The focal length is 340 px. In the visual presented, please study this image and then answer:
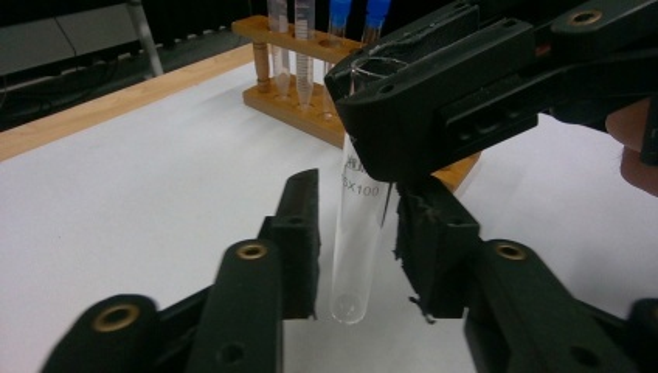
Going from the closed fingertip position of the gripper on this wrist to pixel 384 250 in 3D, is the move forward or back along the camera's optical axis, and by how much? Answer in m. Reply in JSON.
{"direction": "forward", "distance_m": 0.117}

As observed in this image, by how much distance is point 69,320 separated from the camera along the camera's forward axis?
0.624 feet

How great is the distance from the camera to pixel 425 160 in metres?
0.077

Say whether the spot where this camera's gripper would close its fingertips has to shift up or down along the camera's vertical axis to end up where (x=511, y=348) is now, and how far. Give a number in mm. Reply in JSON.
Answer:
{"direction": "down", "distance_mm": 18}

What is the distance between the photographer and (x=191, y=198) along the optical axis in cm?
26.3

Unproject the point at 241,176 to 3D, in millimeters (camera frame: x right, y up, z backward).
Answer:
(-74, 9, -284)

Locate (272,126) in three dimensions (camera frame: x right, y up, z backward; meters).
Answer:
(-0.057, 0.061, -0.341)

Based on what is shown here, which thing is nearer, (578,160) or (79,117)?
(578,160)

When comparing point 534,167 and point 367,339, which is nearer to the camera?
point 367,339

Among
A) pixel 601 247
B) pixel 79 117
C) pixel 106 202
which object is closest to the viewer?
pixel 601 247

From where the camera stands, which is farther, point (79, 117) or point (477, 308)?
point (79, 117)

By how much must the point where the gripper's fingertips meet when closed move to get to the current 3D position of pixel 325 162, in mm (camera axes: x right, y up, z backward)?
(-13, 30, -187)

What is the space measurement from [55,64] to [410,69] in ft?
7.292

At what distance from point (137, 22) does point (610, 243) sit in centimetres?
177.9

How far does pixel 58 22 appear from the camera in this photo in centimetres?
121.5

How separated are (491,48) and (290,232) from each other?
0.179 ft

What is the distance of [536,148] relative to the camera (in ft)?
1.062

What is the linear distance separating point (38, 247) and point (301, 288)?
0.240 meters

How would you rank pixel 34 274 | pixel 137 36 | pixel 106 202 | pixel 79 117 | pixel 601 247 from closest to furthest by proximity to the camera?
pixel 34 274, pixel 601 247, pixel 106 202, pixel 79 117, pixel 137 36

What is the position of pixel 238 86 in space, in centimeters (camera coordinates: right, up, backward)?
(-10.9, 12.1, -40.3)

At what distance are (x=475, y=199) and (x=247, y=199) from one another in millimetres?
181

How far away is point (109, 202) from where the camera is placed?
0.258 m

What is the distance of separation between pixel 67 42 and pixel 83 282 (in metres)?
1.597

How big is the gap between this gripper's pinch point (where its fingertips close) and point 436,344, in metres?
0.117

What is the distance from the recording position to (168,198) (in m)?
0.263

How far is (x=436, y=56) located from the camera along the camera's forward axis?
0.234 feet

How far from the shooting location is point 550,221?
254mm
